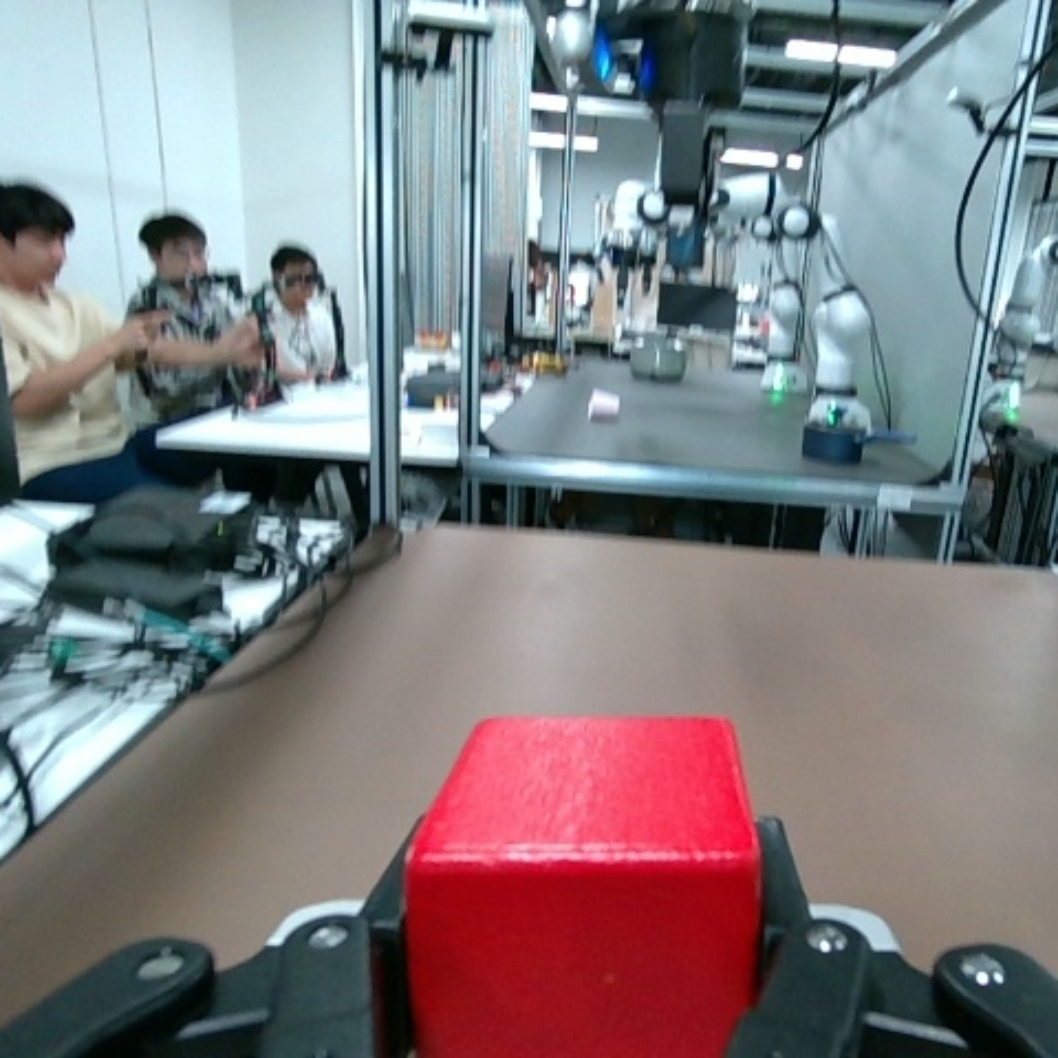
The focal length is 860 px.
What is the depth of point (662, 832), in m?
0.131
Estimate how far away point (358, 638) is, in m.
1.036
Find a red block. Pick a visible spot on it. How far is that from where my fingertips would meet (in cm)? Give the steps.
Where the fingertips would meet: pixel (598, 861), depth ≈ 16.4 cm
Red block: pixel (585, 909), depth ≈ 12.6 cm
Ahead = object depth − fingertip depth = 12.6 − 16.4 = -3.8 cm
Right of the fingertips ≈ 0.0 cm
Down from the fingertips ≈ -0.7 cm
Total distance = √(ahead² + right² + down²) = √((-3.8)² + 0.0² + (-0.7)²) = 3.9 cm
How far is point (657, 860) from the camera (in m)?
0.126
